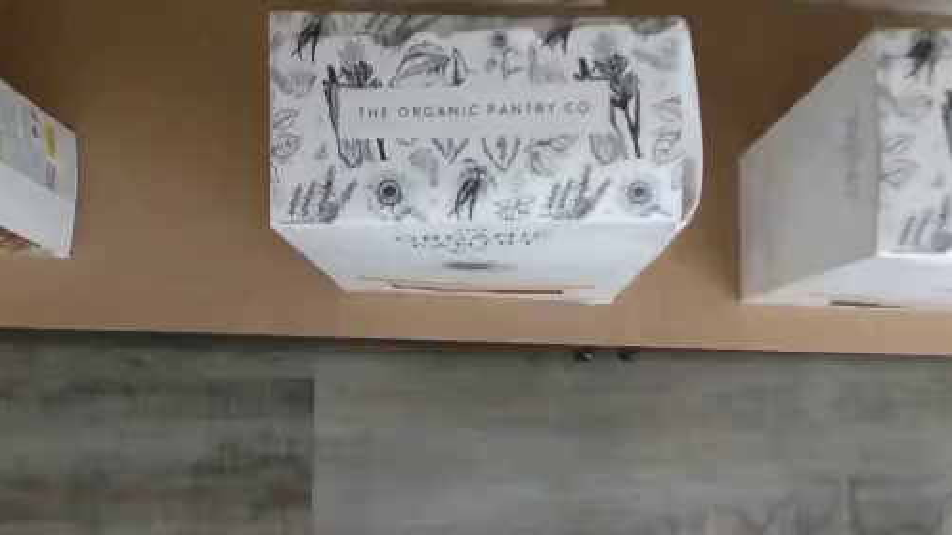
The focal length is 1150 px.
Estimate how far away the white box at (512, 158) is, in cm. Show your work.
Real span ≈ 12.3 cm
Endpoints: (269, 154), (700, 162)
Apparent span = √((700 − 269)² + (162 − 154)²) = 431 px
Distance = focal length × real span ÷ apparent span = 1150 × 12.3 ÷ 431 = 32.8 cm
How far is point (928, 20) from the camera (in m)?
0.505
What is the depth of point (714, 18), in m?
0.514
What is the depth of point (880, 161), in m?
0.324
